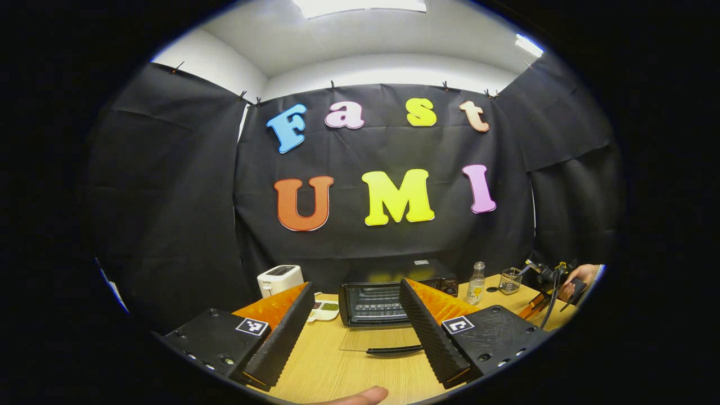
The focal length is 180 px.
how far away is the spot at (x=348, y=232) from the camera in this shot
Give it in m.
Depth: 0.816 m.
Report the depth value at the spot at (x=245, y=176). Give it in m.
That's 0.815 m.
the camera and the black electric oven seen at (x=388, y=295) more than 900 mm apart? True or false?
false
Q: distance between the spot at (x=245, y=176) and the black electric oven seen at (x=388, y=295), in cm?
92.7 cm or so.
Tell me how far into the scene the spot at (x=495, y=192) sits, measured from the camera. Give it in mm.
It's about 743 mm away.
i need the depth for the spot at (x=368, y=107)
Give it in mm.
910 mm, roughly.
